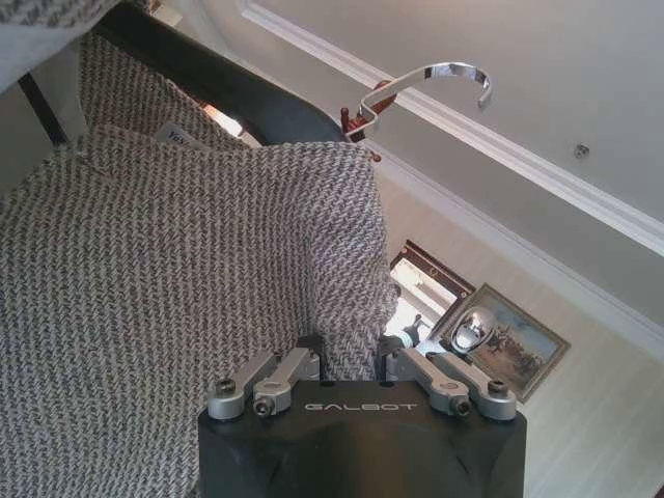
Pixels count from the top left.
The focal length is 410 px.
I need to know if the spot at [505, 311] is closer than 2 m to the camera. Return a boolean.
false
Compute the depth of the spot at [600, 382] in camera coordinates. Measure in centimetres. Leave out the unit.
311.4
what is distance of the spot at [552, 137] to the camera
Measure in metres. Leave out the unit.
2.454
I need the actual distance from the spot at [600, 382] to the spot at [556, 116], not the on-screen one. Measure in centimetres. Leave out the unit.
211.3
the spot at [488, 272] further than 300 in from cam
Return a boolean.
false
